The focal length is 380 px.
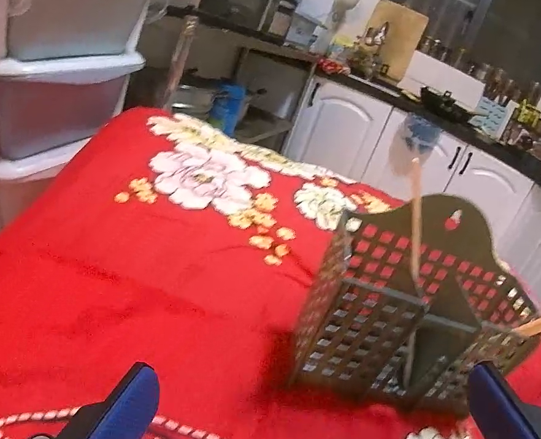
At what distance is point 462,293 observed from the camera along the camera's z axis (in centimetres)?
26.2

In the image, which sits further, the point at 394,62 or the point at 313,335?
the point at 394,62

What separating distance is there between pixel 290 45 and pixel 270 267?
1.384 m

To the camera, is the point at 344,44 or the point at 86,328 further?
the point at 344,44

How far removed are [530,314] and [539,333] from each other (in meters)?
0.021

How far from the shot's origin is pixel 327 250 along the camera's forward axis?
11.01 inches

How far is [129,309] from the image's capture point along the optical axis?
277 mm

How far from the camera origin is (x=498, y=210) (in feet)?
5.511

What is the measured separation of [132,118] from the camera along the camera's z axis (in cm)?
59.3

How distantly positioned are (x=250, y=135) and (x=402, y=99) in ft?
2.651

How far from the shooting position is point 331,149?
1.879 meters

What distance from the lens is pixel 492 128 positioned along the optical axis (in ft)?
6.540

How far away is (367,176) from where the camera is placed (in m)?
1.871

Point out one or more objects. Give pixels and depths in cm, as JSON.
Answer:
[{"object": "red floral cloth", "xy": [97, 290], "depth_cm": 28.1}, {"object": "dark grey lattice utensil holder", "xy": [409, 315], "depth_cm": 23.0}]

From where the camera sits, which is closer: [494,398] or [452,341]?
[494,398]

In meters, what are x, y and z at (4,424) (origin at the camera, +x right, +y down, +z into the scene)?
(-0.164, 0.113, 0.159)

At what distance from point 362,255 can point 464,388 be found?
0.144 m

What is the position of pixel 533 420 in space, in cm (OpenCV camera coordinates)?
(6.3, 4.7, 6.5)
